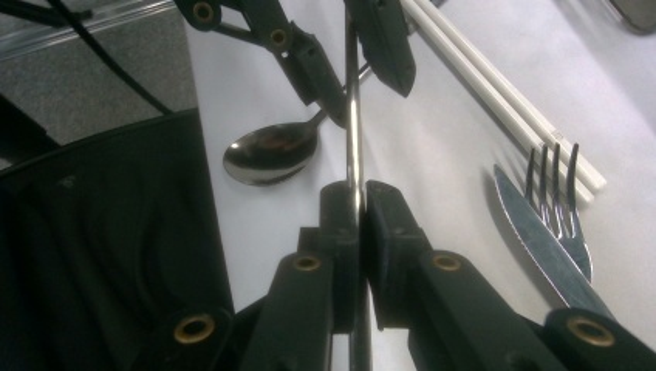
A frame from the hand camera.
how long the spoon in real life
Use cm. 5
